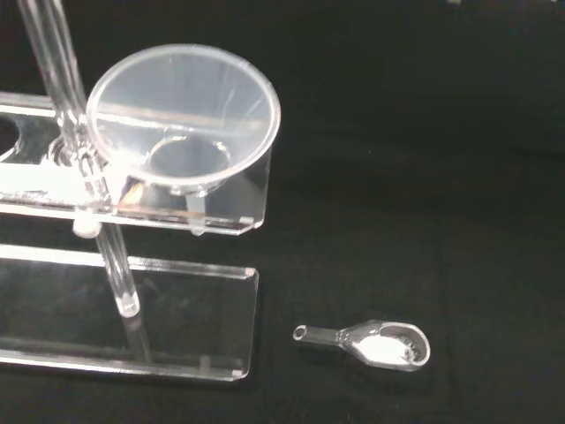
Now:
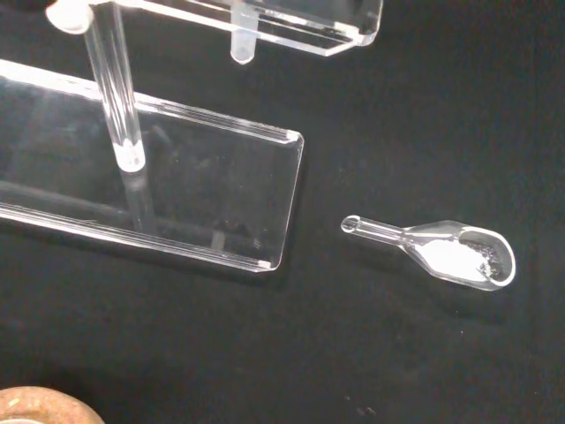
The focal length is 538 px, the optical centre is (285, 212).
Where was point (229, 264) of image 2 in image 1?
[209, 377]
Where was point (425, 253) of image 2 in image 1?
[360, 348]
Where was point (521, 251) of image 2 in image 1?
[435, 336]
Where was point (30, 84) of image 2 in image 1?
[51, 262]
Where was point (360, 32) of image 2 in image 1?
[254, 221]
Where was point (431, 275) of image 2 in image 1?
[366, 364]
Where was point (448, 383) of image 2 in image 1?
out of view
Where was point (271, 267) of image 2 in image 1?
[242, 374]
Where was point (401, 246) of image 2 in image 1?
[340, 344]
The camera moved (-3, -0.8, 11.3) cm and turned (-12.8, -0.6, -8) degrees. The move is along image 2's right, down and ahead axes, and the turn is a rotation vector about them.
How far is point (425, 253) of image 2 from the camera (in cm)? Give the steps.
Same point in image 1: (360, 348)
Lens distortion: small
Corrected for the turn = (360, 348) rotated by (12.8, 0.6, 8) degrees = (352, 235)
Parallax in x = 352 - 425 = -73 px
Pixels from centre = 352 - 285 = 67 px
Depth = (focal length * move right - pixels from centre * move ahead) / parallax = (538 * (-3) - 67 * 11.3) / (-73) = (-1614 - 757.1) / (-73) = -2371.1 / (-73) = 32.5 cm
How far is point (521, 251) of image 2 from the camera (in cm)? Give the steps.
Same point in image 1: (435, 336)
Lens distortion: small
Corrected for the turn = (435, 336) rotated by (12.8, 0.6, 8) degrees = (427, 234)
Parallax in x = 427 - 521 = -94 px
Pixels from centre = 427 - 285 = 142 px
Depth = (focal length * move right - pixels from centre * move ahead) / parallax = (538 * (-3) - 142 * 11.3) / (-94) = (-1614 - 1604.6) / (-94) = -3218.6 / (-94) = 34.2 cm
